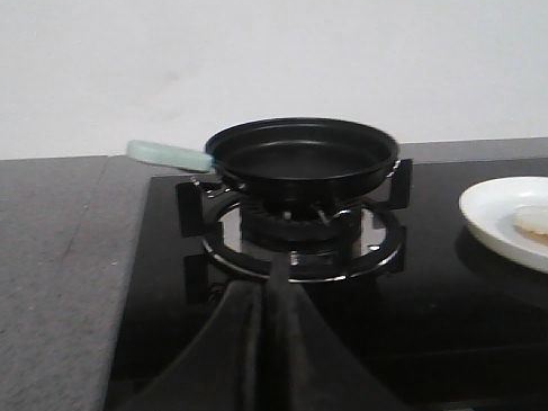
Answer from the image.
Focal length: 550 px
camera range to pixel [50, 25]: 649 millimetres
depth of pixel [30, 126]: 698 millimetres
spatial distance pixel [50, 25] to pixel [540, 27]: 624 millimetres
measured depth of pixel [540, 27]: 737 millimetres
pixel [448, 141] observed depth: 788 millimetres
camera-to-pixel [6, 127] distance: 694 millimetres
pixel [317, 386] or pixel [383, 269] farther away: pixel [383, 269]
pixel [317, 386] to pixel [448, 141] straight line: 759 millimetres
